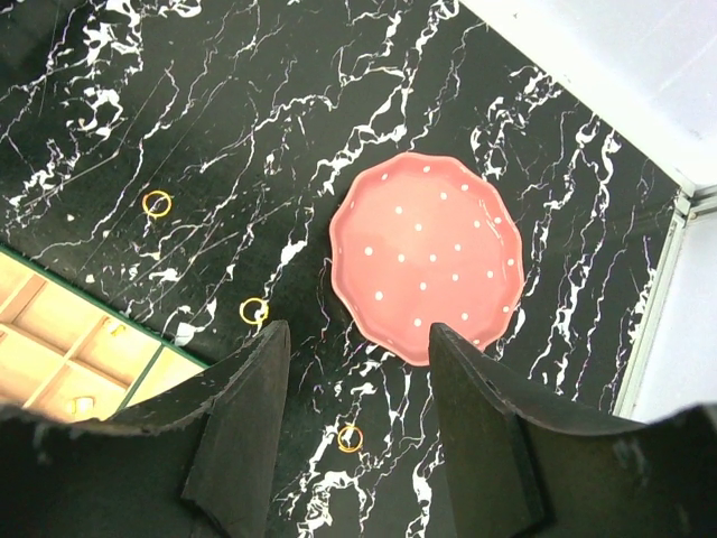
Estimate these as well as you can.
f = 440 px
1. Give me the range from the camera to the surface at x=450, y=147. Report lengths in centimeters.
About 45.1 centimeters.
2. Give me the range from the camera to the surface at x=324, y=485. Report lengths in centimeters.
About 36.3 centimeters.
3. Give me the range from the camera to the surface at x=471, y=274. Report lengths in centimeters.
About 42.6 centimeters.
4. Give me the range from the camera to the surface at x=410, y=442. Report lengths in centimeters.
About 39.3 centimeters.
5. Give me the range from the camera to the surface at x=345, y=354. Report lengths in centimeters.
About 38.5 centimeters.
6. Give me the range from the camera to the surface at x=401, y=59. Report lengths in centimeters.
About 44.6 centimeters.
